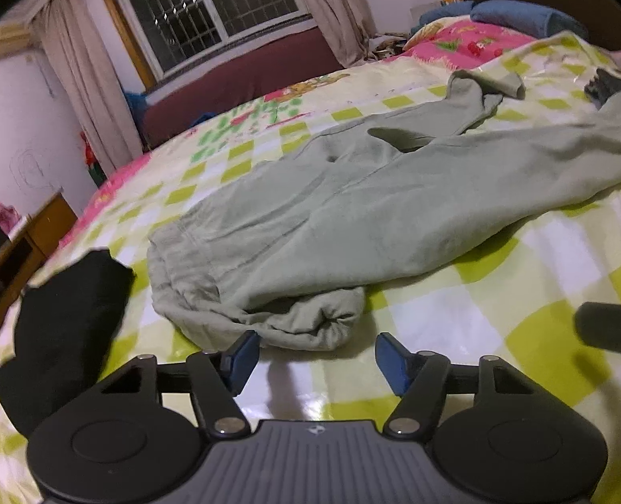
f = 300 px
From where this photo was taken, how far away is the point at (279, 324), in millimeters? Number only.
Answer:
171
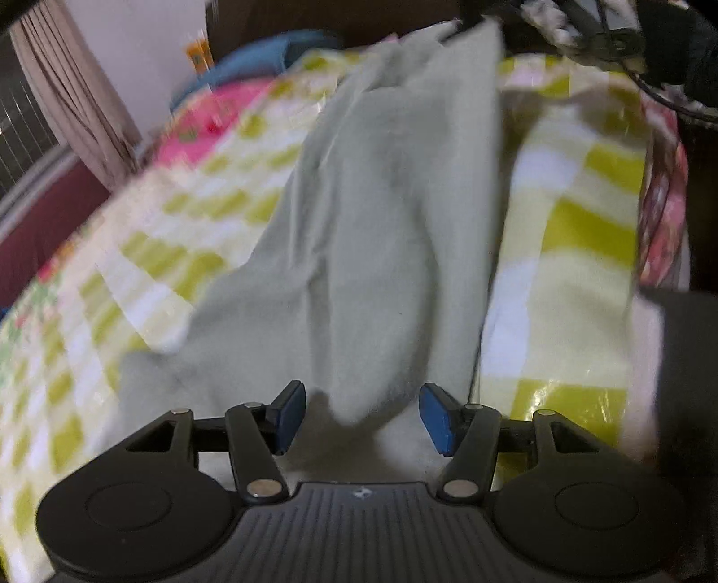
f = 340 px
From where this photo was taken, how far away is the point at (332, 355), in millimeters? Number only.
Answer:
174
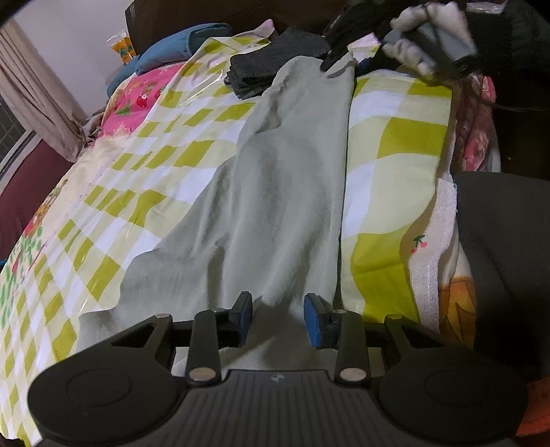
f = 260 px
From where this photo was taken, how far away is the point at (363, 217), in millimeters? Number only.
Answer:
155
